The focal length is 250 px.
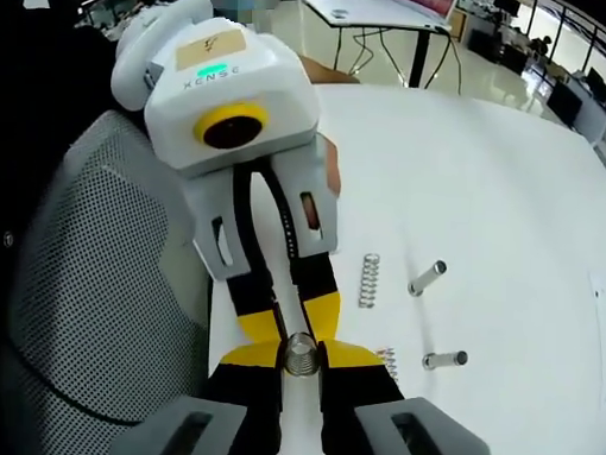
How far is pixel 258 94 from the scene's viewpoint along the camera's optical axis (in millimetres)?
68

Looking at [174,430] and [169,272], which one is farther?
[169,272]

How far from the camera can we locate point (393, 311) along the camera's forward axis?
0.217 m

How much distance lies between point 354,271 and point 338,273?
1.7 cm

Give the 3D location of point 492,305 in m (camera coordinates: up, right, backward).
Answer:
(-0.083, 0.208, -0.208)

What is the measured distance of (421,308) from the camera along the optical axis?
0.216 meters

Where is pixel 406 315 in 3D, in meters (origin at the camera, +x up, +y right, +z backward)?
(-0.082, 0.099, -0.214)

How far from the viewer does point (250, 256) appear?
13.4 centimetres

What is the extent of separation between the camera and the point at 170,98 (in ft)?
0.200

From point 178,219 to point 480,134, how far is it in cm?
50.7

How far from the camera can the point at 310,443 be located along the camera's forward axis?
15.5 cm

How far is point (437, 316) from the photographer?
0.210 m

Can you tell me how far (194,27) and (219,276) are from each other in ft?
0.404

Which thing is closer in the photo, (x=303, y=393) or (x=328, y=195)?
(x=328, y=195)

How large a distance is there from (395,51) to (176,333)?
1.555 metres

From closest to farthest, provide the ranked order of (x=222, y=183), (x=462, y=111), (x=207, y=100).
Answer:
(x=207, y=100)
(x=222, y=183)
(x=462, y=111)

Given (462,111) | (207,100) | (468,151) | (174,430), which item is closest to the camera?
(174,430)

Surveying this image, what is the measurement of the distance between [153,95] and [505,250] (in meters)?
0.360

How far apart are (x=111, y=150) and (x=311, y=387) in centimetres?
26.8

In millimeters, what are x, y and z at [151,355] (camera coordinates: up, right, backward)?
(-106, -125, -161)

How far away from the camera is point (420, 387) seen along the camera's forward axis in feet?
0.574

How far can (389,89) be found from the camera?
0.436 m

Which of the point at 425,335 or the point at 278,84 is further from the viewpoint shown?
the point at 425,335
